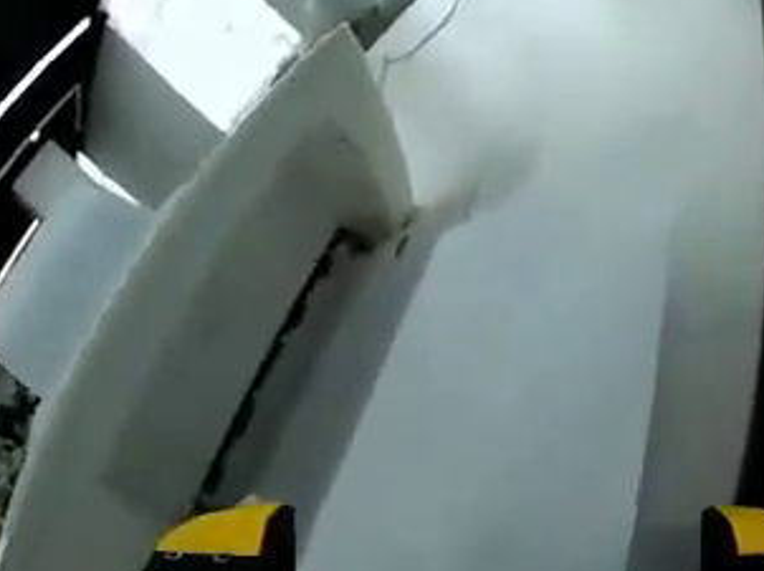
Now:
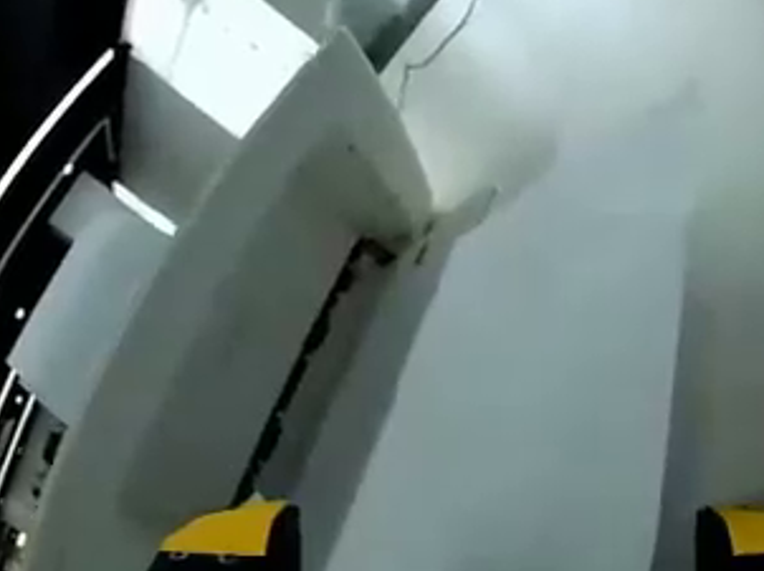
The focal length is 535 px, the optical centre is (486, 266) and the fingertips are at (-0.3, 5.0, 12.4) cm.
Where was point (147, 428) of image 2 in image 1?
[130, 410]
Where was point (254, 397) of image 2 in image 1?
[230, 377]
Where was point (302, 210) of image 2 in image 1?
[289, 199]
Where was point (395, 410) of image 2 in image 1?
[376, 395]
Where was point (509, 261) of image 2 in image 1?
[494, 262]
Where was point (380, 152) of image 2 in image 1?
[369, 147]
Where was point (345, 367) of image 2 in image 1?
[322, 350]
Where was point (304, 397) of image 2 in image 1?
[280, 378]
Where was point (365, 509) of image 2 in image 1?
[352, 483]
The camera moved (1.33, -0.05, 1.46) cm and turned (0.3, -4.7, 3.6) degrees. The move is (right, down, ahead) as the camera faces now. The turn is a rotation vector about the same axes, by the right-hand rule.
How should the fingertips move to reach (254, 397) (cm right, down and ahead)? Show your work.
Match in image 1: (230, 377)
Lens distortion: too large to triangulate
Depth ≈ 30.2 cm
Right of the camera ≈ -14.4 cm
Down from the camera ≈ 8.2 cm
From the fingertips = (right, down, depth) − fingertips = (-14.4, 8.2, 30.2) − (-0.3, 5.0, 12.4) = (-14.1, 3.2, 17.8) cm
Is that point where the fingertips would close? no
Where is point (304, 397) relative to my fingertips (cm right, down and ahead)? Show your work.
Match in image 1: (280, 378)
Lens distortion: too large to triangulate
Depth ≈ 32.9 cm
Right of the camera ≈ -11.9 cm
Down from the camera ≈ 8.7 cm
From the fingertips = (right, down, depth) − fingertips = (-11.9, 8.7, 32.9) − (-0.3, 5.0, 12.4) = (-11.6, 3.7, 20.5) cm
Is that point where the fingertips would close? no
